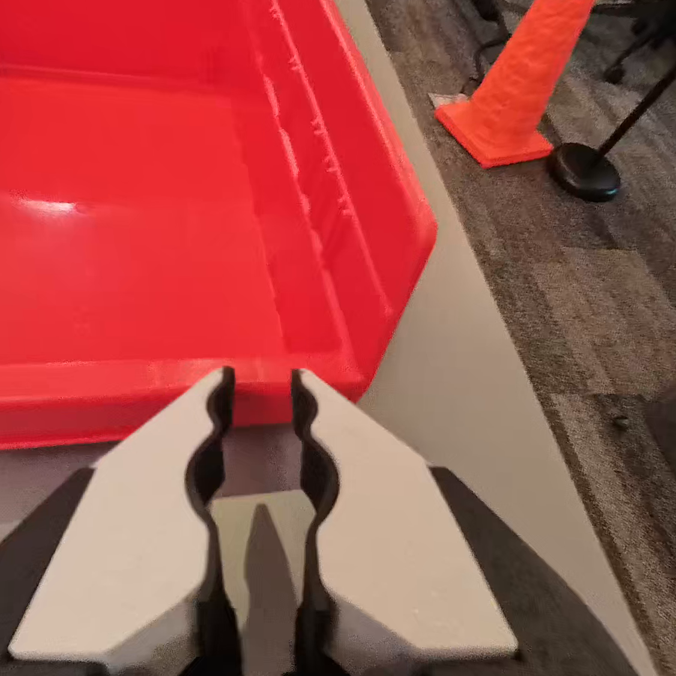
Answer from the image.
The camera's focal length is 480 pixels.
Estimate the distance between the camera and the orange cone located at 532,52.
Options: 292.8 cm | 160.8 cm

160.8 cm

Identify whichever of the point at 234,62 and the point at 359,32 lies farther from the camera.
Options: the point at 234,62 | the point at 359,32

the point at 359,32

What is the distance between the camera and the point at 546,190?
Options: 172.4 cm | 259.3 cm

172.4 cm

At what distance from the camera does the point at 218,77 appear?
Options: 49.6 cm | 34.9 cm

34.9 cm

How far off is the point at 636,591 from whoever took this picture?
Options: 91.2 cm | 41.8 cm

91.2 cm

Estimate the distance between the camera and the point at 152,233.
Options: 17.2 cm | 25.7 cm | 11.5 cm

25.7 cm

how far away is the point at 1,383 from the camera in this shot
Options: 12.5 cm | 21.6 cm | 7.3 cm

12.5 cm

